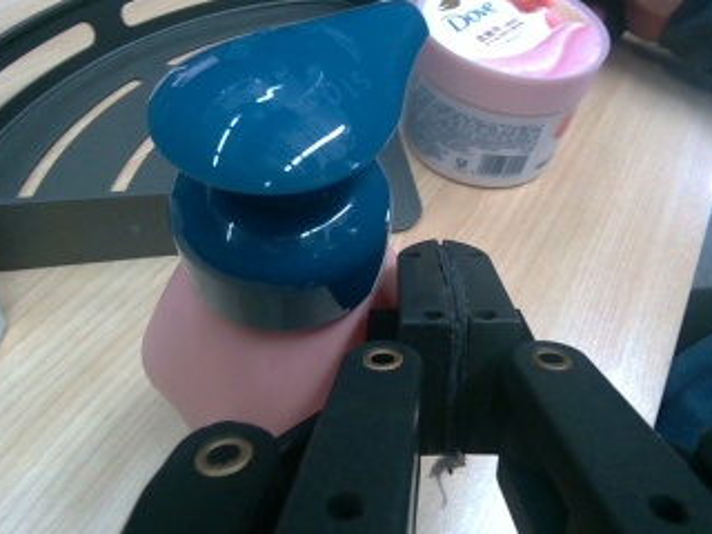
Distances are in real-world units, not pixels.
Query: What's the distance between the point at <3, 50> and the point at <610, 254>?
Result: 32.1 cm
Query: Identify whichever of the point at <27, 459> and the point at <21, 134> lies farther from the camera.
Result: The point at <21, 134>
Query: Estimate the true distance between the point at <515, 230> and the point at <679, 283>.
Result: 8.7 cm
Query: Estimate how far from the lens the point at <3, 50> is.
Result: 25.0 cm
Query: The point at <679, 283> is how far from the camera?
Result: 23.2 cm
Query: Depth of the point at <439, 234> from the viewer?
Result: 24.2 cm
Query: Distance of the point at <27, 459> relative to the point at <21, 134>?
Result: 17.3 cm
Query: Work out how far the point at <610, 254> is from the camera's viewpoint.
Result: 24.1 cm
